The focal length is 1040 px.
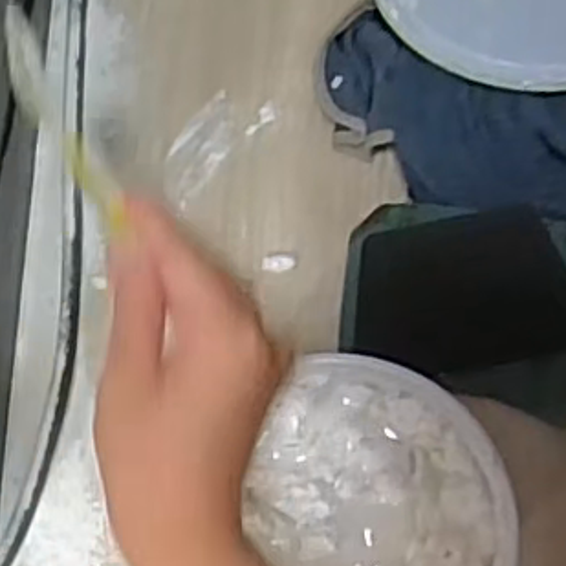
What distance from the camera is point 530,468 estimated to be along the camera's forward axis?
1.789 feet

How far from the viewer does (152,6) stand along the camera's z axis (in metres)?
0.602

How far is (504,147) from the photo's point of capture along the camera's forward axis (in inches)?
20.50

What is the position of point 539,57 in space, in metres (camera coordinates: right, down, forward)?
(0.126, -0.110, 0.517)

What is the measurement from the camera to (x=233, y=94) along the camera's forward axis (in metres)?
0.592

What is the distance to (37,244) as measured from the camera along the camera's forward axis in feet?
1.920

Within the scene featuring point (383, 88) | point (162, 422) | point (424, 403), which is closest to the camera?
point (162, 422)

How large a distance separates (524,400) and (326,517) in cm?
13.3

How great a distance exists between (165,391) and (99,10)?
0.318m

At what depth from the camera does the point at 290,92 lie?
588 millimetres

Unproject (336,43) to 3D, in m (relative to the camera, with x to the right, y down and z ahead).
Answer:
(0.029, -0.131, 0.576)

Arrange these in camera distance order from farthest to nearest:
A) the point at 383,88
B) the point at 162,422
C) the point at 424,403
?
1. the point at 383,88
2. the point at 424,403
3. the point at 162,422

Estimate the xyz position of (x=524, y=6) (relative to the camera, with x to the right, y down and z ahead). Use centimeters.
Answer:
(12.0, -13.7, 52.8)

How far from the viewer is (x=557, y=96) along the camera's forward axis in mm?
519

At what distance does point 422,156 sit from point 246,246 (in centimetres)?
10.9

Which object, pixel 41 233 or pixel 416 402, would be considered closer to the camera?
pixel 416 402

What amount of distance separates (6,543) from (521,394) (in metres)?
0.288

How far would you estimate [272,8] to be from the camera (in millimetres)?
596

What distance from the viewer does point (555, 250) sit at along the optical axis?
0.526 metres

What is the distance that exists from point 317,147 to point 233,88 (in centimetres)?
5.9

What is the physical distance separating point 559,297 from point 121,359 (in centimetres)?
25.5

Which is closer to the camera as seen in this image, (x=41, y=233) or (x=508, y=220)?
(x=508, y=220)
